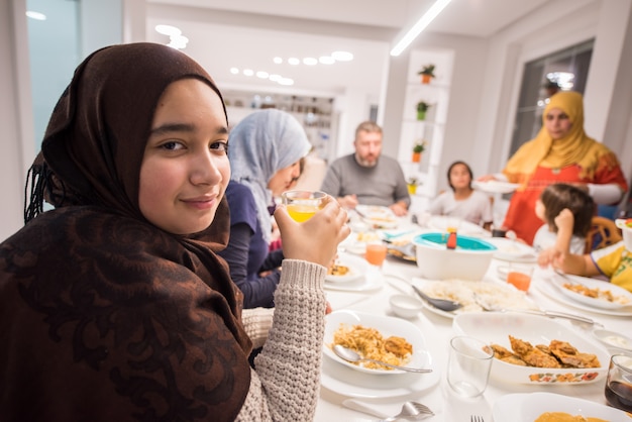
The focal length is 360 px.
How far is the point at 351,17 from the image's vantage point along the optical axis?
4.29 m

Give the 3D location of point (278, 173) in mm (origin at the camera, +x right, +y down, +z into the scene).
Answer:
(-184, -184, 1729)

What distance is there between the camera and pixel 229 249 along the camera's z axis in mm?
1307

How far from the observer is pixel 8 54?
2.14m

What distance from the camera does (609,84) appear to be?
9.71 feet

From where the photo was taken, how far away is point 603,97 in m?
3.00

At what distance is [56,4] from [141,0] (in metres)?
0.58

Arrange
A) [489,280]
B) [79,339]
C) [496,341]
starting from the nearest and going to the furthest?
[79,339]
[496,341]
[489,280]

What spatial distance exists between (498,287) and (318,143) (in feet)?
38.2

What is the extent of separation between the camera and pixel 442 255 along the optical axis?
148 cm

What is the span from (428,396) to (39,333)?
800 millimetres

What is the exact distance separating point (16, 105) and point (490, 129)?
15.7ft

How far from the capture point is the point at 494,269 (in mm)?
1843

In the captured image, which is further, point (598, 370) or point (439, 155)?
point (439, 155)

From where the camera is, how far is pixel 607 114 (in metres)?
2.95

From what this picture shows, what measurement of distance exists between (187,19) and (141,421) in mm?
4734

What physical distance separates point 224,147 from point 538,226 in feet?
9.80

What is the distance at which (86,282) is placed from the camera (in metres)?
0.56

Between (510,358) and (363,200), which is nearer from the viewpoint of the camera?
(510,358)

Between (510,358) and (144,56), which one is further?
(510,358)

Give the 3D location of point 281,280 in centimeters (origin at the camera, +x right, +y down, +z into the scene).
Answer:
(-8, 15, 80)

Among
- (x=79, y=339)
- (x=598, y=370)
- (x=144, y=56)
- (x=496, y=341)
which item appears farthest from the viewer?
(x=496, y=341)

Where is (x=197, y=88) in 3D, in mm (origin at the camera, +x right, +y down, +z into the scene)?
(-225, -233, 676)
